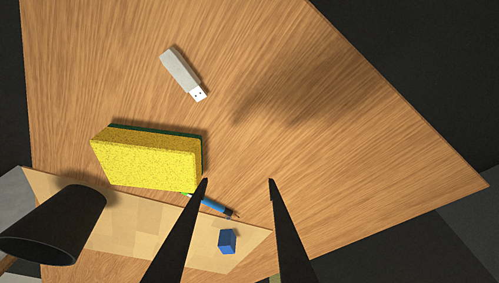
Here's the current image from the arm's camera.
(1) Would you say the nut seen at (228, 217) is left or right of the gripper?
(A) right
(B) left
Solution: B
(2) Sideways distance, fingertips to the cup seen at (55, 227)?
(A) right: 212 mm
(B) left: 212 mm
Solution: B
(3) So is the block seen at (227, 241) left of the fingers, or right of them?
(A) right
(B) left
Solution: B
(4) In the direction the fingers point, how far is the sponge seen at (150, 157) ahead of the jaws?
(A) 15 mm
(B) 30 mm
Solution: B
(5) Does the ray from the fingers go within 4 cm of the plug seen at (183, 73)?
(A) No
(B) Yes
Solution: A
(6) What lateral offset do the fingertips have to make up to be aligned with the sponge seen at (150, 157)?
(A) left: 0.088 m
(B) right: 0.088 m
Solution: A
